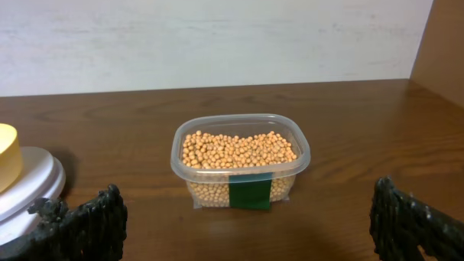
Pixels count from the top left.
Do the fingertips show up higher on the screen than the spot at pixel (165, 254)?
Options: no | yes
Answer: yes
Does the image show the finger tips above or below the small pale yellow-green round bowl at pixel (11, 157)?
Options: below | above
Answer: below
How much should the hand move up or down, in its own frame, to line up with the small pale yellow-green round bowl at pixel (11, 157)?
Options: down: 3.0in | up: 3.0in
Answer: down: 3.0in
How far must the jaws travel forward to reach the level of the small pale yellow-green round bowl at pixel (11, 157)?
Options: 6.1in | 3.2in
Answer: 6.1in
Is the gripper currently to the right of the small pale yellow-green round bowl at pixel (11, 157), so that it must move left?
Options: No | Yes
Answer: Yes
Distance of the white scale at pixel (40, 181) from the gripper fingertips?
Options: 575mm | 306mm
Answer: 306mm
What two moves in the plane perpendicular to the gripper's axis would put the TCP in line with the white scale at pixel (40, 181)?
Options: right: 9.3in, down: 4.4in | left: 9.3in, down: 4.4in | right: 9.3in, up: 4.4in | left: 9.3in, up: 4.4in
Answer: left: 9.3in, down: 4.4in
